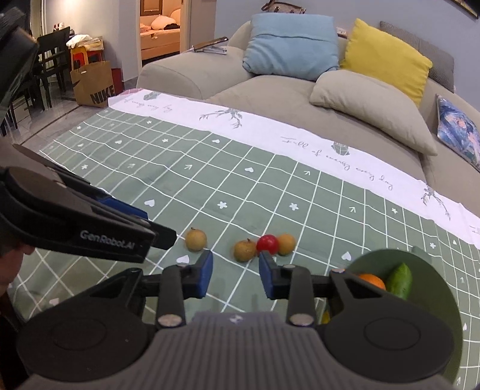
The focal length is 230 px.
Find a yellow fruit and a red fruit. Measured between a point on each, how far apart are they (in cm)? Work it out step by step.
Yellow fruit: at (195, 238), depth ~ 25.7 cm
Red fruit: at (267, 243), depth ~ 25.8 cm
Difference in the image plane ~ 8.3 cm
Depth difference = 25.8 - 25.7 = 0.1 cm
Total distance = sqrt(difference in the image plane**2 + depth difference**2) = sqrt(8.3**2 + 0.1**2) = 8.3 cm
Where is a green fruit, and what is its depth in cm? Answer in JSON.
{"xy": [399, 282], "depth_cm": 18.0}
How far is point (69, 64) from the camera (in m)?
1.549
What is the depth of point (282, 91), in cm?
69.0
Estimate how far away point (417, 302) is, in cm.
18.4
